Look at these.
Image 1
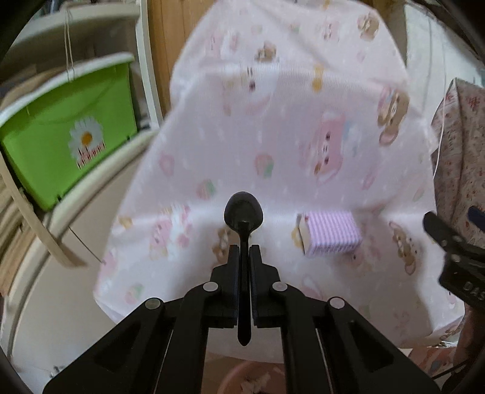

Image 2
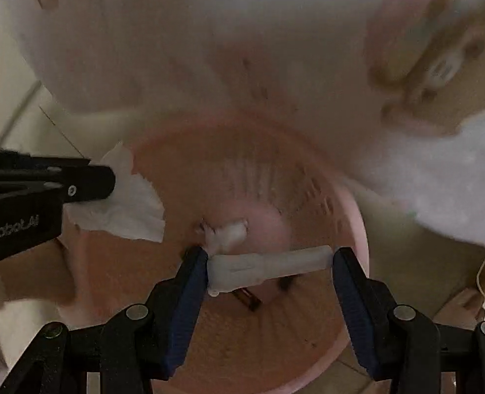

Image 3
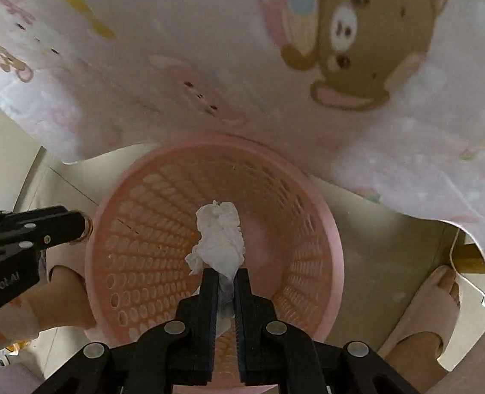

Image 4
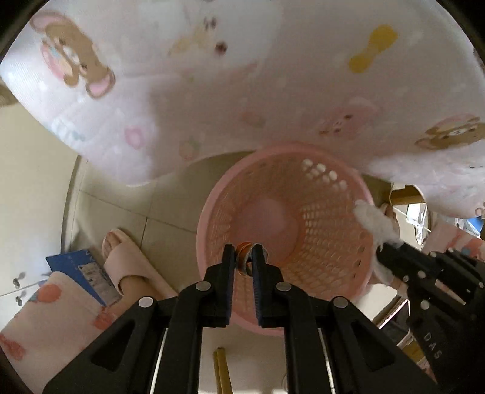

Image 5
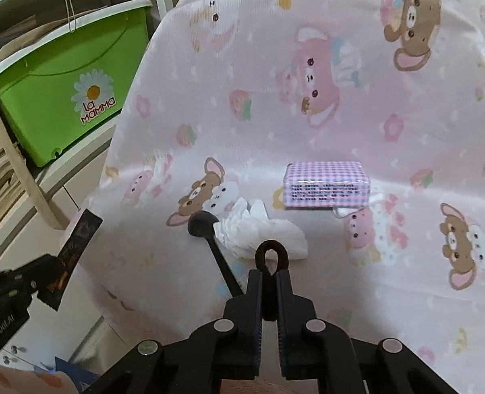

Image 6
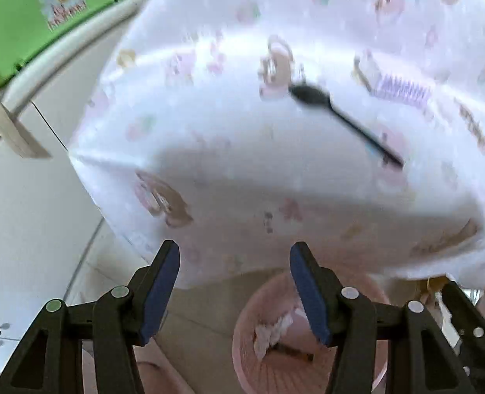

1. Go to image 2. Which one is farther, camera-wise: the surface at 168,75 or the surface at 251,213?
the surface at 251,213
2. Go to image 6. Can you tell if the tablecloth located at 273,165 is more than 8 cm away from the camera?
yes
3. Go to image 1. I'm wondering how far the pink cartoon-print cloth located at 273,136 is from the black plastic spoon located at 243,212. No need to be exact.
10 cm
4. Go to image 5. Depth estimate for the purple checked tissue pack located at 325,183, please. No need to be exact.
19 cm
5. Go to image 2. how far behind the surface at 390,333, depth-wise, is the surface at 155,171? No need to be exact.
22 cm
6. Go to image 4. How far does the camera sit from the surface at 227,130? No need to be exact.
17 cm
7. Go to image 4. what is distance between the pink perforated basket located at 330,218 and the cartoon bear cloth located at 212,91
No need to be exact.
29 cm
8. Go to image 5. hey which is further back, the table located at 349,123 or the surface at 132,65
the surface at 132,65
